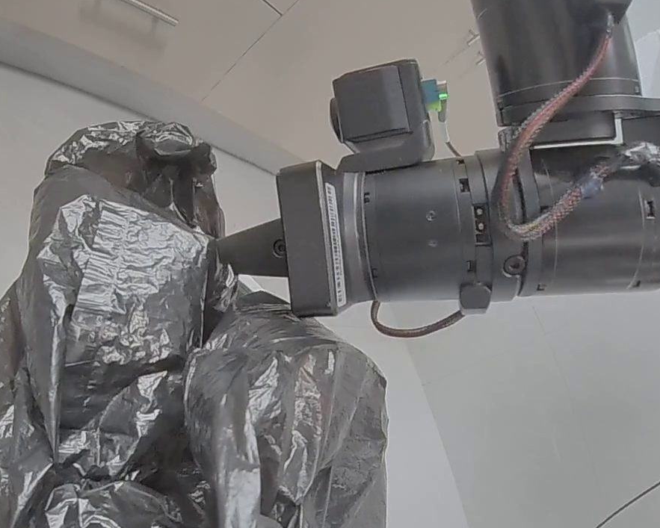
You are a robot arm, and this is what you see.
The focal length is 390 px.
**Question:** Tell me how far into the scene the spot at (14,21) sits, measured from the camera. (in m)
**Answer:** Around 0.399 meters.

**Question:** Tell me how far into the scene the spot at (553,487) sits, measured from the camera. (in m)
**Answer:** Around 0.899 meters.

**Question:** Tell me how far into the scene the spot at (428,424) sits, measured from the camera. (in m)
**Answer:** Around 1.076 meters.

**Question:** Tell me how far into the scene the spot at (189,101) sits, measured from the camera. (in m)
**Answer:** Around 0.713 meters.

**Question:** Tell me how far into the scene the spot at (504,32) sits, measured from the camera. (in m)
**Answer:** Around 0.130 meters.

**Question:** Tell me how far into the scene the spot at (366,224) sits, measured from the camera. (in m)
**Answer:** Around 0.147 meters.

